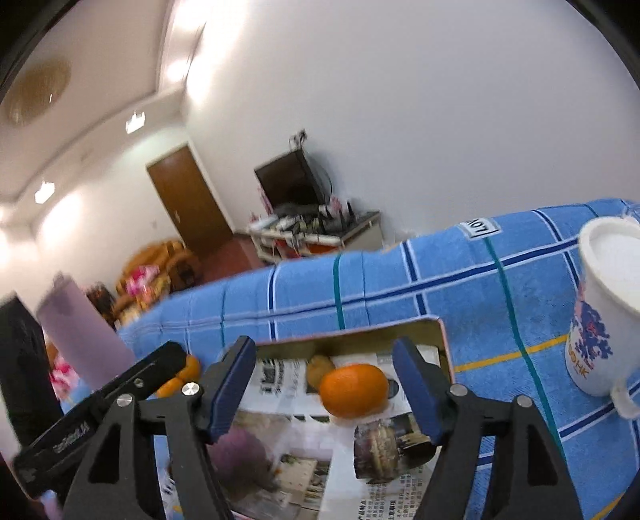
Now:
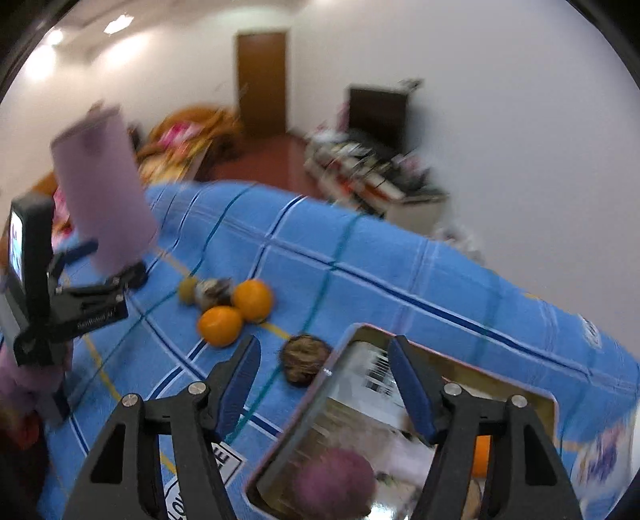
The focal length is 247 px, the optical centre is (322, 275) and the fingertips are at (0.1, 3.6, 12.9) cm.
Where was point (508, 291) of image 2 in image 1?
[353, 259]
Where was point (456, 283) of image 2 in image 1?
[309, 281]
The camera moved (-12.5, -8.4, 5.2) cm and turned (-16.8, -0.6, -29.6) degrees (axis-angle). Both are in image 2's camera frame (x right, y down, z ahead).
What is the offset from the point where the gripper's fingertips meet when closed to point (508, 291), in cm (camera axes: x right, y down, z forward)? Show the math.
Match in image 1: (353, 259)
Lens distortion: too large to triangulate
Depth by eye ≈ 18.7 cm
Right of the camera ≈ 17.8 cm
Down from the camera ≈ 1.5 cm
Offset = (right, down, depth) - fingertips = (17.8, 1.5, 18.7) - (0.1, 3.6, 12.9) = (17.7, -2.1, 5.8) cm
Would the fingertips close on that exact spot? no
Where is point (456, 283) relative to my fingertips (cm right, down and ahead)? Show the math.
Match in image 1: (309, 281)
Lens distortion: too large to triangulate
Depth by eye ≈ 19.8 cm
Right of the camera ≈ 12.0 cm
Down from the camera ≈ 0.7 cm
Offset = (right, down, depth) - fingertips = (12.0, 0.7, 19.8) - (0.1, 3.6, 12.9) = (11.9, -2.9, 6.9) cm
Would the fingertips close on that exact spot? no
